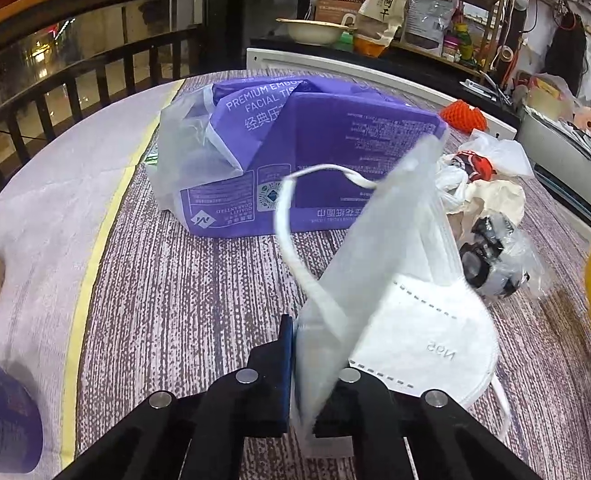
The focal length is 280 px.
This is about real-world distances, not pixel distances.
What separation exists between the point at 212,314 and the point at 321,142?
0.107 meters

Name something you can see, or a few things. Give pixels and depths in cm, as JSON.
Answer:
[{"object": "purple facial tissue pack", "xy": [297, 164], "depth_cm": 14.9}, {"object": "purple-striped round table", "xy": [188, 300], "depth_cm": 14.5}]

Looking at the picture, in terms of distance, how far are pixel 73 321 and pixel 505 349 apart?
0.273 meters

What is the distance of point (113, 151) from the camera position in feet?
0.830

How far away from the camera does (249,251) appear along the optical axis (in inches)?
6.80

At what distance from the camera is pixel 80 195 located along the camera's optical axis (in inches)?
7.90

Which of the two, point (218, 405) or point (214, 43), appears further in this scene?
point (214, 43)

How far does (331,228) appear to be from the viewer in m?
0.190

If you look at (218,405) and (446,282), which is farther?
(446,282)

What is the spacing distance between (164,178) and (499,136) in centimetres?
70.4

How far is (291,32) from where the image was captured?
612mm

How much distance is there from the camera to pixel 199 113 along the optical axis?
0.118 m

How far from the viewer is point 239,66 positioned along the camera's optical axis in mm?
1171

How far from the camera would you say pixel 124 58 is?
0.842 m

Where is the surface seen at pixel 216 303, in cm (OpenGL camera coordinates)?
(-4.3, -3.4, -14.6)

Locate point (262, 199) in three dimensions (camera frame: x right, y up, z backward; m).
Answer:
(-0.019, 0.024, -0.164)

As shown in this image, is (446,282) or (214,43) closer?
(446,282)

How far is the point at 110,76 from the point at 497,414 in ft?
4.641
